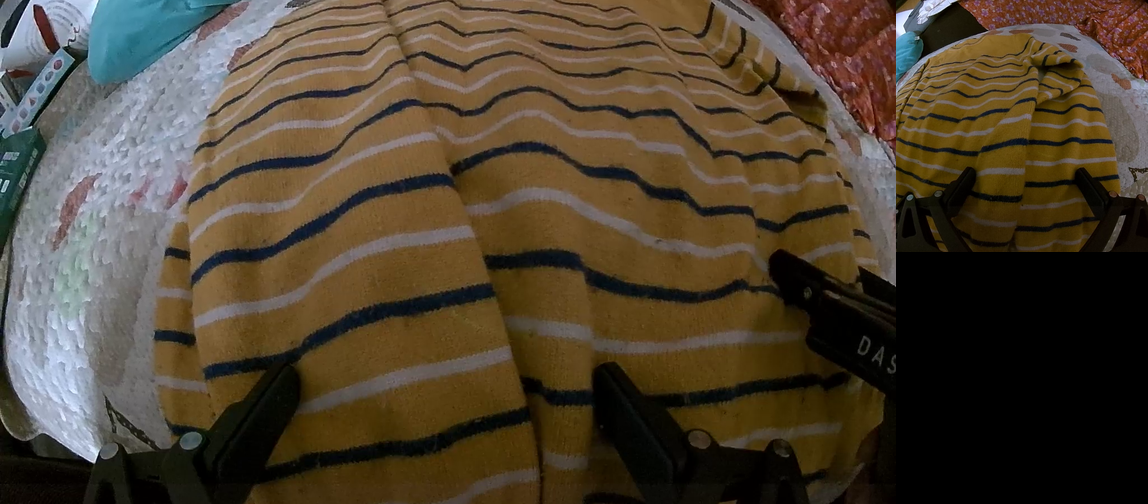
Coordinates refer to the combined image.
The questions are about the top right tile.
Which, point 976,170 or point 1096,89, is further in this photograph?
point 1096,89

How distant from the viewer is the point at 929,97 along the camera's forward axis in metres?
0.163

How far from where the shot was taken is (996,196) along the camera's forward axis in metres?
0.073

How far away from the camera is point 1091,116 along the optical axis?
0.122 meters

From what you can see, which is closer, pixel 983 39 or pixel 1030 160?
pixel 1030 160

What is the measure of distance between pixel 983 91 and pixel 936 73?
0.170 meters

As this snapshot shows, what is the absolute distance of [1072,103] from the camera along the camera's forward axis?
131 mm

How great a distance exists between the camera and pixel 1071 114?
12.3 cm

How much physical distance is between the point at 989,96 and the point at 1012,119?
0.207 feet

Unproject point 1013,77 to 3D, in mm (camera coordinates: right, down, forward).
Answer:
(-14, -74, 171)

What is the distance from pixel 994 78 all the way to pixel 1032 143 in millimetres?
121

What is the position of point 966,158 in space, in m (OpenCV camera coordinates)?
(-0.053, 0.031, 0.104)

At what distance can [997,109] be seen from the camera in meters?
0.123

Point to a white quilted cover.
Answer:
[1135,145]

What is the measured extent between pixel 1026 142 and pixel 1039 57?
0.470ft

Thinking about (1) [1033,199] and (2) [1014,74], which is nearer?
(1) [1033,199]

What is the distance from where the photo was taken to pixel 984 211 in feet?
0.224

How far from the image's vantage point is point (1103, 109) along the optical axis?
0.461ft
